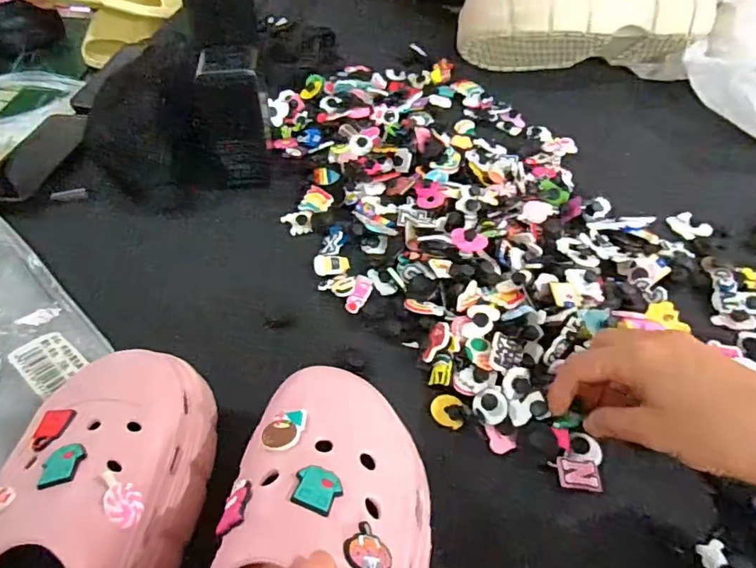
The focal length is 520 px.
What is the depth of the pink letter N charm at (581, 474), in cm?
33.2
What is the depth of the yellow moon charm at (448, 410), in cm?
36.6
